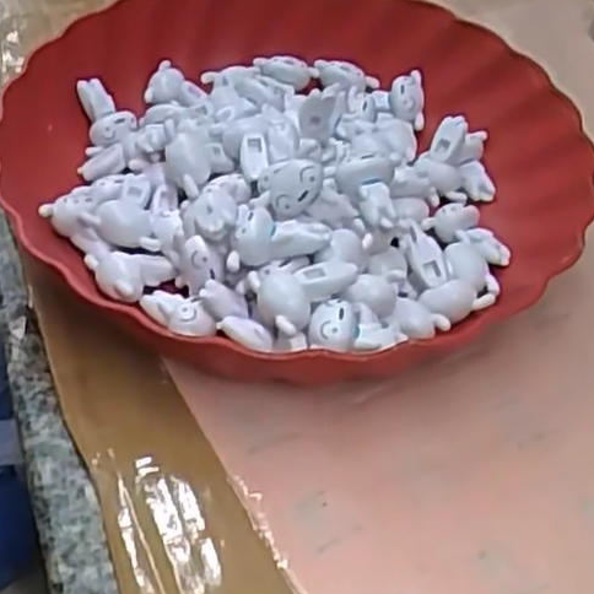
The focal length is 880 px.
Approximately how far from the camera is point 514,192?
41.1 cm

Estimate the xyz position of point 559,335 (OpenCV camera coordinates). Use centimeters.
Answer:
(10.8, 1.6, 37.0)

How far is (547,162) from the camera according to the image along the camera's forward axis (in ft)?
1.31

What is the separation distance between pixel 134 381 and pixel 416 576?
0.402ft

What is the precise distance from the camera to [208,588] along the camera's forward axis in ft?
0.93

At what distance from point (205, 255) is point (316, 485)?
0.10 metres

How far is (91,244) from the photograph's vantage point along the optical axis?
36.0cm

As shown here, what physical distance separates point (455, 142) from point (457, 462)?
159 millimetres

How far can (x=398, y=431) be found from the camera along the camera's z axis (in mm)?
330

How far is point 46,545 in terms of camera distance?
29.6 centimetres

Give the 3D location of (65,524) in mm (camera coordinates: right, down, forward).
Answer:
(-79, 78, 299)

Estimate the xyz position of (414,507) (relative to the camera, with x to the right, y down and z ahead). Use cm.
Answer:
(4.0, 7.3, 30.9)

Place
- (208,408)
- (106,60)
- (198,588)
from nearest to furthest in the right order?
1. (198,588)
2. (208,408)
3. (106,60)

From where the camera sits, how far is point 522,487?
31.8 centimetres

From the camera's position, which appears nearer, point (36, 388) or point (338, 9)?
point (36, 388)

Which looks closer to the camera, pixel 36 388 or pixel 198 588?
pixel 198 588

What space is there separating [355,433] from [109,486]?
90mm

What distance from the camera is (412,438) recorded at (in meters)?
0.33

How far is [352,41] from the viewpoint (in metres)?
0.47

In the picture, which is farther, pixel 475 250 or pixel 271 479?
pixel 475 250

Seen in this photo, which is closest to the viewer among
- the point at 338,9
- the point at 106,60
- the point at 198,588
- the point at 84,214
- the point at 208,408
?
the point at 198,588

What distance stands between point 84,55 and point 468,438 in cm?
25.0
